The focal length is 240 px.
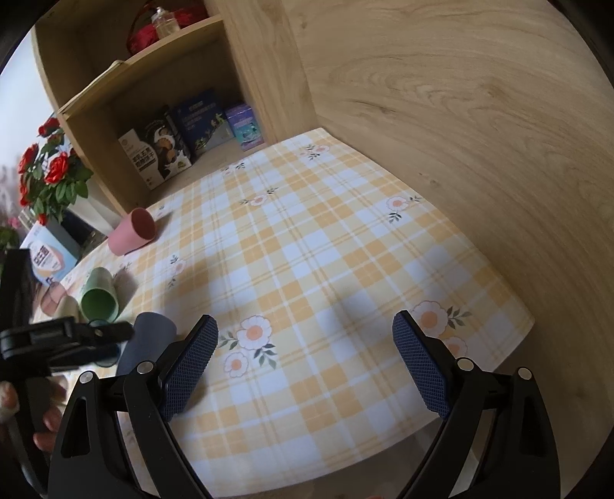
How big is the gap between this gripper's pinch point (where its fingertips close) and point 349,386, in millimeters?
94

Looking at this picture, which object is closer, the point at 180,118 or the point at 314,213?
the point at 314,213

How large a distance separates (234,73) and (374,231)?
23.32 inches

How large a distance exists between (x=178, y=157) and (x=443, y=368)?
792 mm

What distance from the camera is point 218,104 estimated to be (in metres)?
0.62

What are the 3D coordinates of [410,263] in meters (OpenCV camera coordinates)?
(0.114, 0.009, 0.234)

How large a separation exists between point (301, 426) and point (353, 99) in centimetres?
43.6

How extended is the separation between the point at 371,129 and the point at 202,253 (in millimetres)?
324

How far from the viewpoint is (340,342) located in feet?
0.66

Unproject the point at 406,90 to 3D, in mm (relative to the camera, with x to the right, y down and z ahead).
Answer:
(120, -190, 205)

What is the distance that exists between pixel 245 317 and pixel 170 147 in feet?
2.08

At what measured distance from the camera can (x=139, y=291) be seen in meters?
0.32

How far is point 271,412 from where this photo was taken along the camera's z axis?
0.17 metres

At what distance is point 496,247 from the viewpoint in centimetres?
18.9

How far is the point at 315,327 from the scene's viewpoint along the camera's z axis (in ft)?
0.71

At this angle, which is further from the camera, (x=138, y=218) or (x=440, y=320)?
(x=138, y=218)

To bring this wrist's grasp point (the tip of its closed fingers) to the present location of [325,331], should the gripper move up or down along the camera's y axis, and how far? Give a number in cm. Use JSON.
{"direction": "down", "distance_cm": 3.4}

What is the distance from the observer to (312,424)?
0.16 metres

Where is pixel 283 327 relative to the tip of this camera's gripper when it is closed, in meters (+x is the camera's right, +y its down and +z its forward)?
(-0.020, 0.034, 0.097)

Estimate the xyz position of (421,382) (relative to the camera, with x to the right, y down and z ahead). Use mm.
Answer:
(47, 50, 76)

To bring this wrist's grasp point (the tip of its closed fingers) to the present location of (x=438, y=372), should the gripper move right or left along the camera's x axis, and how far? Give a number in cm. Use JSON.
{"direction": "right", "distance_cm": 4.6}

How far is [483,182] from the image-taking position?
17.5 centimetres

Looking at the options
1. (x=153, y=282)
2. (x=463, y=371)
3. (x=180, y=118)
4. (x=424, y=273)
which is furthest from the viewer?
(x=180, y=118)

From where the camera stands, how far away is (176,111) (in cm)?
57.3

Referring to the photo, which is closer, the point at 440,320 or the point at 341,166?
the point at 440,320

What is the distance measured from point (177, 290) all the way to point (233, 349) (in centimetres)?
13.5

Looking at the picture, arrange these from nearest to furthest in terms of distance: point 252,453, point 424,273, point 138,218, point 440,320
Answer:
point 252,453 < point 440,320 < point 424,273 < point 138,218
